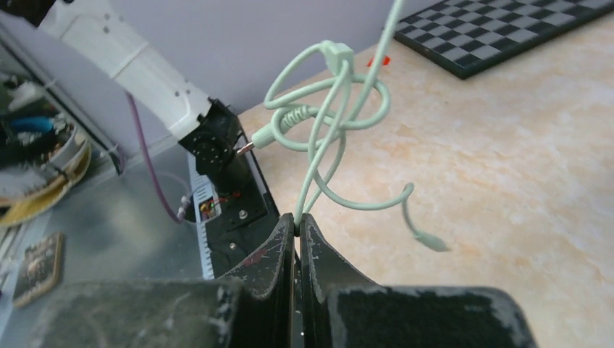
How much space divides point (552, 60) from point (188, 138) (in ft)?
1.966

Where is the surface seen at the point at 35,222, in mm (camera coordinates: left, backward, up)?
(614, -699, -104)

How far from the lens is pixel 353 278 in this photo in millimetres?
78

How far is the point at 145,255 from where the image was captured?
51.0 cm

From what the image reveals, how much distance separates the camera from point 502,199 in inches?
14.85

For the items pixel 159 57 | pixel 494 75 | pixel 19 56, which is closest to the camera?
pixel 159 57

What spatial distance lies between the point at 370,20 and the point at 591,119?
0.534 meters

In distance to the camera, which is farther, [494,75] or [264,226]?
[494,75]

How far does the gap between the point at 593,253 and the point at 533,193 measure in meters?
0.085

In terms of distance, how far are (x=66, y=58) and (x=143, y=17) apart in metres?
0.168

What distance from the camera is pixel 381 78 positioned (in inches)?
25.64

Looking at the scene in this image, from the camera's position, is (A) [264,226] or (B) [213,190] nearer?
(A) [264,226]

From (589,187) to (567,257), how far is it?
9.9cm

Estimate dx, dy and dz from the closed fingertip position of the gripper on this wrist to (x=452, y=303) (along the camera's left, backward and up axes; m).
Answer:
(-0.020, 0.116, 0.007)

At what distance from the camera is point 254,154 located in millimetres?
613

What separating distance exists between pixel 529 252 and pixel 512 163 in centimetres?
13.1

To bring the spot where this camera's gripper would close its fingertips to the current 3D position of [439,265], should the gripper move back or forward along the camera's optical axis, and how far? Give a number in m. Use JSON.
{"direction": "forward", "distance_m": 0.198}

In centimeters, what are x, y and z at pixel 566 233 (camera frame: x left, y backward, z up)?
(-27.4, -32.7, -6.0)

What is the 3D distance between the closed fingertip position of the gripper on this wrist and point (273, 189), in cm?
37.8

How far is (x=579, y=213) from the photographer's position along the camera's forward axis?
0.335 meters

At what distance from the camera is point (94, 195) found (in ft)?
2.287

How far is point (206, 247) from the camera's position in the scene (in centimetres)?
47.5

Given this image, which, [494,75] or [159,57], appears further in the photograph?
[494,75]

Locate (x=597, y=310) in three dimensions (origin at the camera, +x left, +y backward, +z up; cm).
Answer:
(-25.7, -27.4, -11.9)

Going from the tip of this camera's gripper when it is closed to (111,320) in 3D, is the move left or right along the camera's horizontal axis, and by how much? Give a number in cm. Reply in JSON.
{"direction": "left", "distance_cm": 1.6}

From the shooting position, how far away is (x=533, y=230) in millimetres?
339

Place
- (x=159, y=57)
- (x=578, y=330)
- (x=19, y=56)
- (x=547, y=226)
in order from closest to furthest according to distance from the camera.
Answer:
(x=578, y=330) < (x=547, y=226) < (x=159, y=57) < (x=19, y=56)
